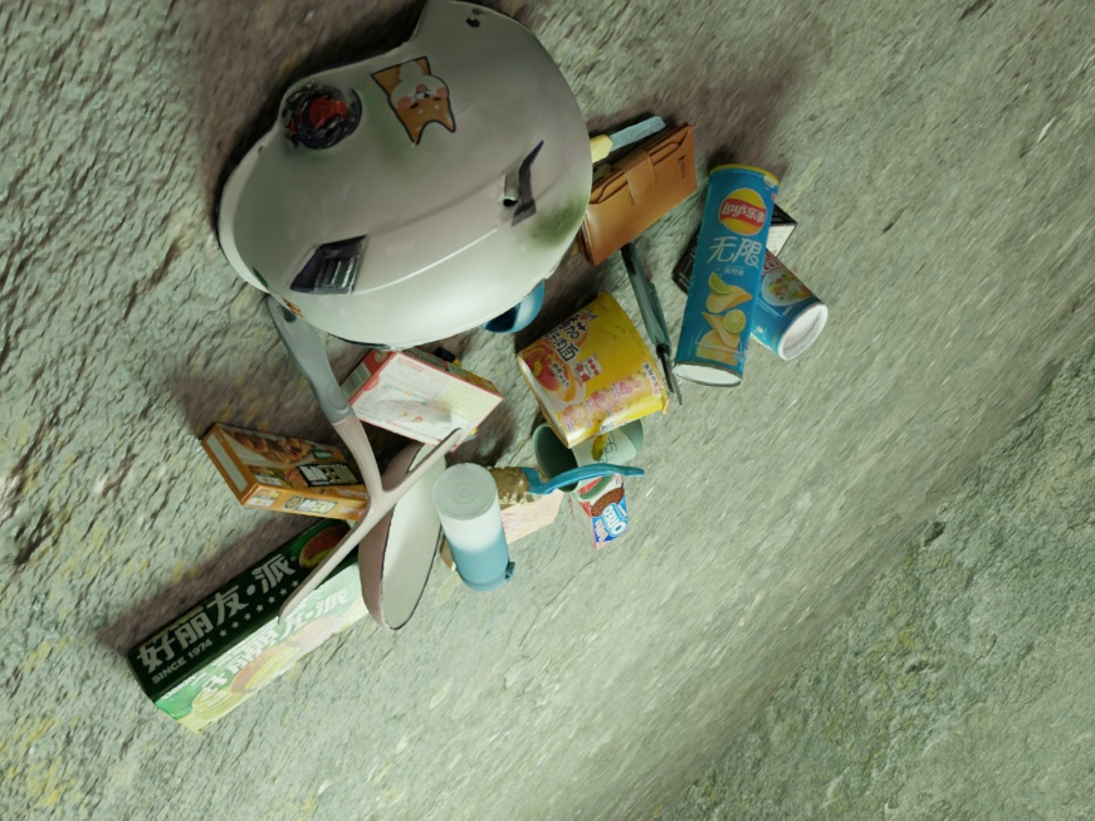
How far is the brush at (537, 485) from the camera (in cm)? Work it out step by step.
Edges: (499, 500), (642, 468)
Actual size parallel to the image plane ≈ 15.3 cm
Size in the image = sqrt((642 - 499)^2 + (500 - 468)^2) = 147 px
Focal length ≈ 1150 px
Distance = focal length * actual size / size in the image = 1150 * 15.3 / 147 = 119.7 cm
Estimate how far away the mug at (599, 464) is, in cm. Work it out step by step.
Edges: (526, 475), (644, 471)
Actual size parallel to the image plane ≈ 13.3 cm
Size in the image = sqrt((644 - 526)^2 + (475 - 471)^2) = 118 px
Distance = focal length * actual size / size in the image = 1150 * 13.3 / 118 = 129.6 cm
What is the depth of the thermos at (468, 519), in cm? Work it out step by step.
Edges: (456, 464), (493, 589)
Actual size parallel to the image plane ≈ 13.9 cm
Size in the image = sqrt((493 - 456)^2 + (589 - 464)^2) = 130 px
Distance = focal length * actual size / size in the image = 1150 * 13.9 / 130 = 123.0 cm
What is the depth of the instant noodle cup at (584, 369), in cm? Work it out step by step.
Edges: (597, 294), (666, 411)
Actual size parallel to the image plane ≈ 13.6 cm
Size in the image = sqrt((666 - 597)^2 + (411 - 294)^2) = 136 px
Distance = focal length * actual size / size in the image = 1150 * 13.6 / 136 = 115.0 cm
